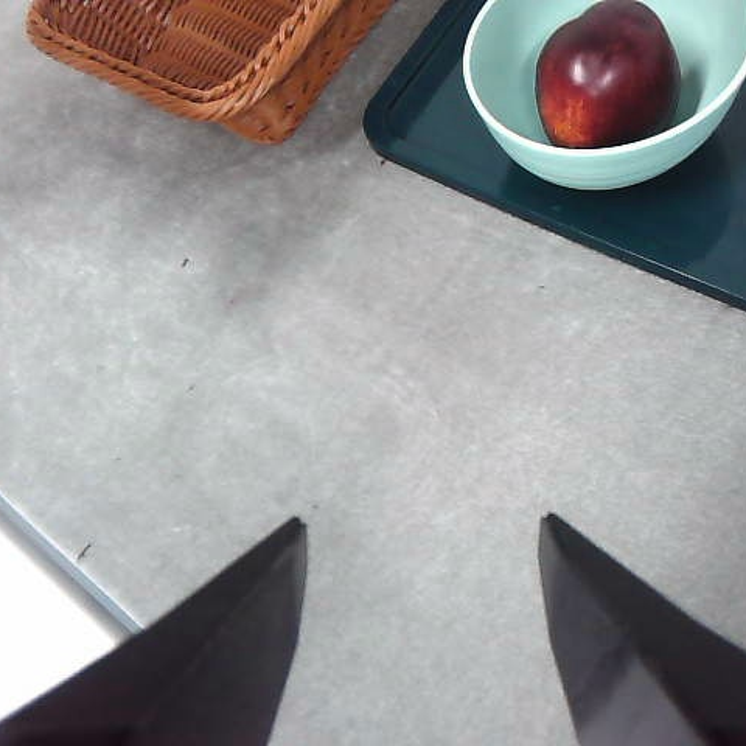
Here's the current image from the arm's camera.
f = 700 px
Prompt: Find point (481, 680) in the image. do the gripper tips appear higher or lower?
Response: In the image, the gripper tips appear higher than point (481, 680).

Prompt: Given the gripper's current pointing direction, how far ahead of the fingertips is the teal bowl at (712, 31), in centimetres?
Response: 24.1 cm or so.

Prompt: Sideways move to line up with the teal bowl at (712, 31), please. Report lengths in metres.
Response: It's 0.129 m right.

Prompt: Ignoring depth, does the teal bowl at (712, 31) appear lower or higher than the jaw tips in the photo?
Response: The teal bowl at (712, 31) is higher in the photo.

